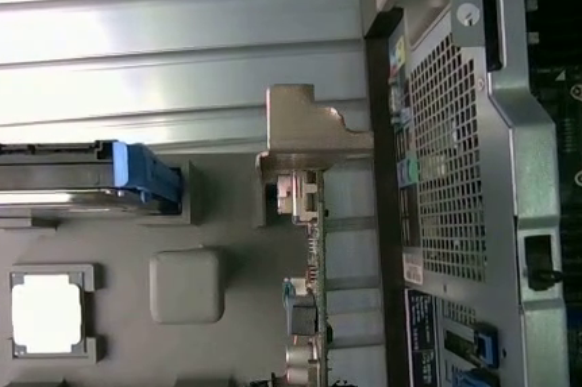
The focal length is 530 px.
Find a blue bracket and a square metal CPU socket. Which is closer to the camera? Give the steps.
Blue bracket: at (138, 171), depth ≈ 19.8 cm
Square metal CPU socket: at (50, 293), depth ≈ 33.3 cm
Depths: 19.8 < 33.3
Answer: blue bracket
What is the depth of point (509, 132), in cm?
18.7
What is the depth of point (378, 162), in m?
0.34
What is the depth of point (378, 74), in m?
0.34
